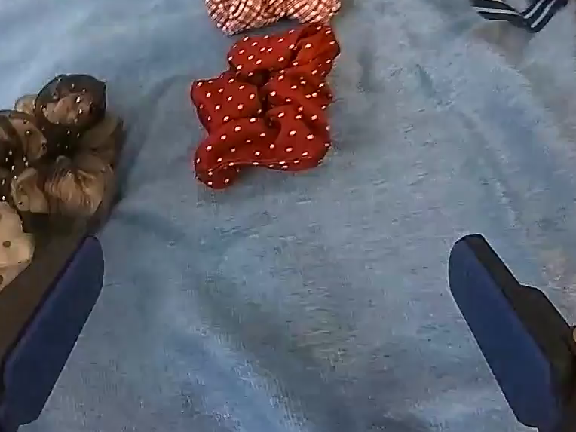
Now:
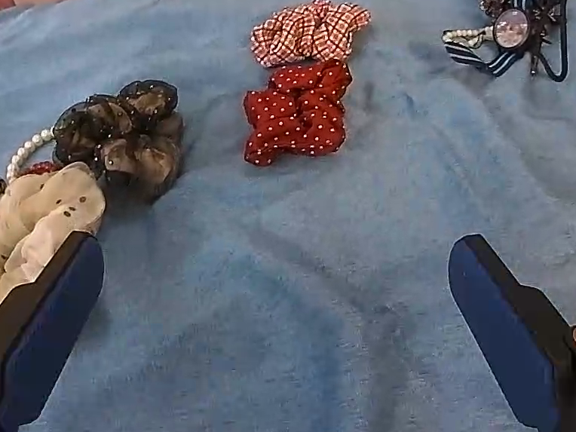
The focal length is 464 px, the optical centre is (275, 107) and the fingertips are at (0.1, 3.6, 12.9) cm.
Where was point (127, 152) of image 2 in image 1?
[38, 186]
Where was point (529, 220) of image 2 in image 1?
out of view
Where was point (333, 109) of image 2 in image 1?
[314, 99]
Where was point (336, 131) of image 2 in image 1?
[316, 138]
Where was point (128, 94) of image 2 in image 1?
[46, 98]
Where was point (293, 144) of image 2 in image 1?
[257, 158]
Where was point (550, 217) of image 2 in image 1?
out of view
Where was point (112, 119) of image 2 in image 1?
[18, 142]
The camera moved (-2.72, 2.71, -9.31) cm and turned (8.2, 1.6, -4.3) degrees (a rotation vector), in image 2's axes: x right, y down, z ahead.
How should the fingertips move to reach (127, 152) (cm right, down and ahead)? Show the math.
In image 1: (38, 186)
Lens distortion: too large to triangulate
Depth ≈ 27.8 cm
Right of the camera ≈ -9.3 cm
Down from the camera ≈ 2.8 cm
From the fingertips = (right, down, depth) − fingertips = (-9.3, 2.8, 27.8) − (0.1, 3.6, 12.9) = (-9.4, -0.8, 14.9) cm
Would closing now pinch that exact spot? no
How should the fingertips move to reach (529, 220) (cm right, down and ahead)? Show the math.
In image 1: out of view, so can't triangulate
Depth ≈ 22.3 cm
Right of the camera ≈ 14.0 cm
Down from the camera ≈ 6.2 cm
From the fingertips = (right, down, depth) − fingertips = (14.0, 6.2, 22.3) − (0.1, 3.6, 12.9) = (13.9, 2.6, 9.4) cm
Would closing now pinch that exact spot? no
